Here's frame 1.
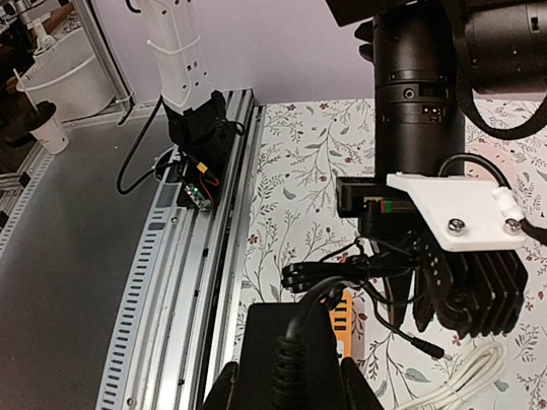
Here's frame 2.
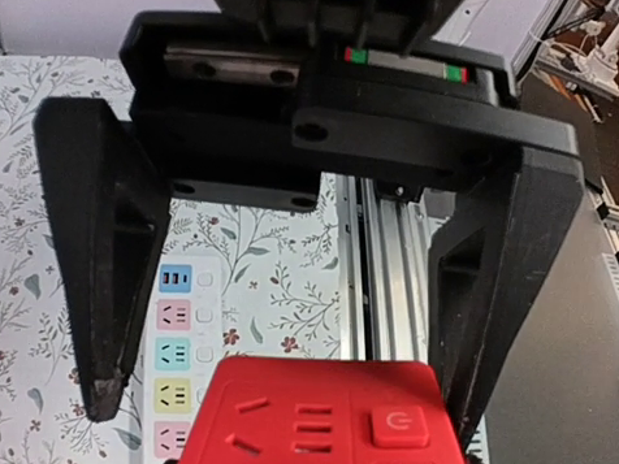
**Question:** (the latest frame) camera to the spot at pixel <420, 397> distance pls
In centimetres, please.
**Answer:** 9.9

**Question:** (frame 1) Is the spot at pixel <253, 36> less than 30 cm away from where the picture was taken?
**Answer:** No.

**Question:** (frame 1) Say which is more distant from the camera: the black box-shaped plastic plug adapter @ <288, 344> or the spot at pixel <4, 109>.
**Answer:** spot at pixel <4, 109>

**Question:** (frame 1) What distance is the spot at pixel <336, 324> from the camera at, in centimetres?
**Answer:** 35.8

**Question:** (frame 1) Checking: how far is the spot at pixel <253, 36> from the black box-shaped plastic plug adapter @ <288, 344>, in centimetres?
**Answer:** 64.6

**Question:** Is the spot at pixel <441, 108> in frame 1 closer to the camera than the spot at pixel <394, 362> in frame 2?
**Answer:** No.

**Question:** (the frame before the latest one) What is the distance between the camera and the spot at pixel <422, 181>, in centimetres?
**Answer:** 15.1

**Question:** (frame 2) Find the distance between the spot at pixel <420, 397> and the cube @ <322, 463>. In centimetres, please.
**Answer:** 3.2

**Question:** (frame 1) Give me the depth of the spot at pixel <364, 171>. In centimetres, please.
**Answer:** 52.7

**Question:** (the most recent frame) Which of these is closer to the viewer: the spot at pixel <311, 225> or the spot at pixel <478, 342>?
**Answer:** spot at pixel <478, 342>

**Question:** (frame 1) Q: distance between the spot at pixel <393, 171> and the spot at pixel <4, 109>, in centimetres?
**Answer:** 367.2

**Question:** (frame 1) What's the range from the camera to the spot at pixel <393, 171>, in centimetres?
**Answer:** 18.5

